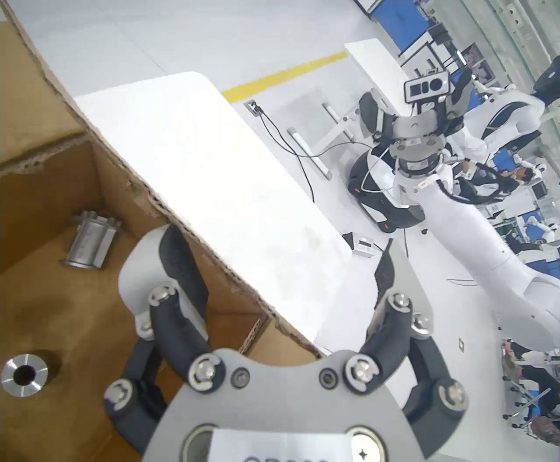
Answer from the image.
the white table @ column 197, row 152 depth value:
39.5 centimetres
estimated depth of the toothed metal roller @ column 91, row 241:
22.8 centimetres
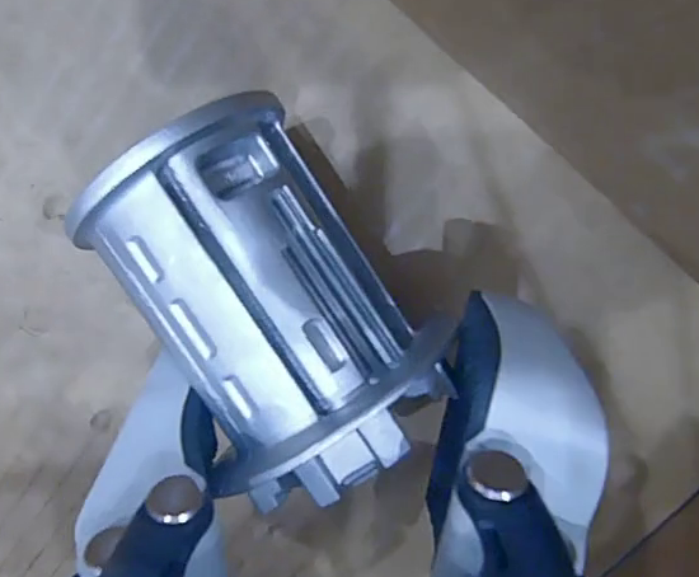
the ribbed metal cylinder @ column 243, row 268 depth value:
9.2 centimetres
estimated depth of the spot at pixel column 109, row 418:
15.5 centimetres
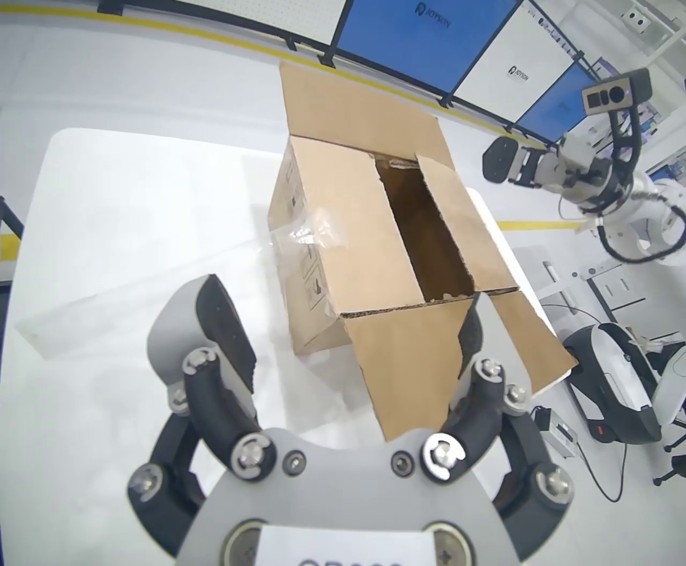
the box @ column 343, row 226 depth value:
27.2 centimetres
estimated depth of the spot at pixel column 581, row 470:
127.8 centimetres
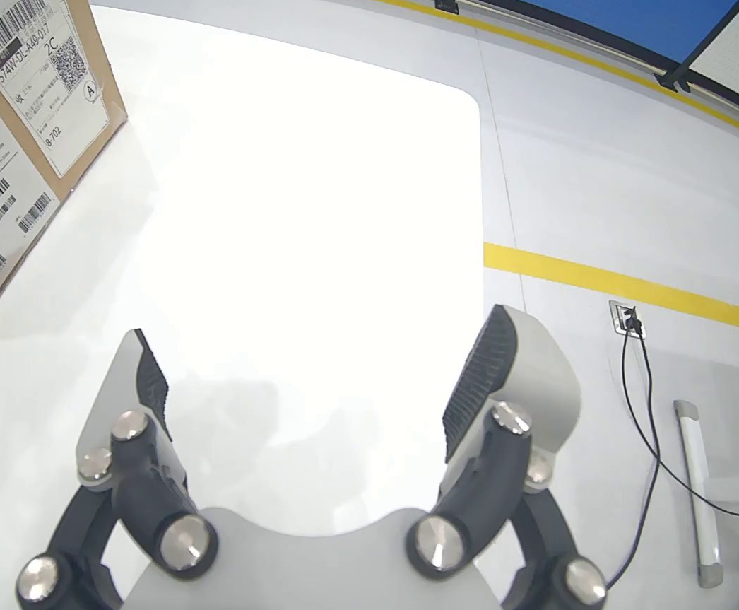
the spot at pixel column 462, row 22 depth value:
174.6 centimetres
estimated depth of the spot at pixel column 511, row 291:
108.5 centimetres
